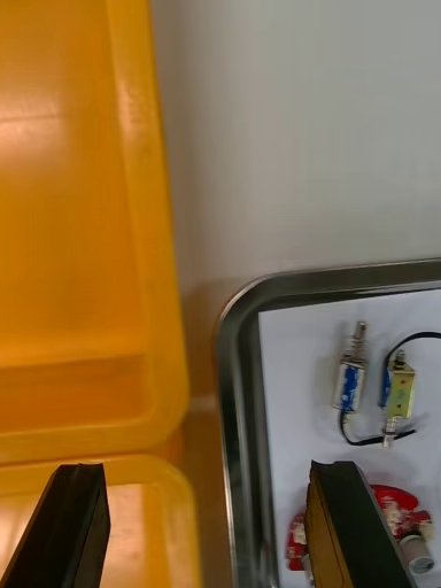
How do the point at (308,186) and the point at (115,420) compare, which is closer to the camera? the point at (115,420)
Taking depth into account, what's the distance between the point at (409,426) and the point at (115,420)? approximately 186 millimetres
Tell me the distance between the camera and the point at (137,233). approximately 181 millimetres
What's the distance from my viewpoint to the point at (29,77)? approximately 221 millimetres
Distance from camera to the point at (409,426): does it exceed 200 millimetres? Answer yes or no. yes
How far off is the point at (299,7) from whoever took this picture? approximately 226 millimetres
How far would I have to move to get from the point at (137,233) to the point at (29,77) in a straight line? approximately 115 millimetres
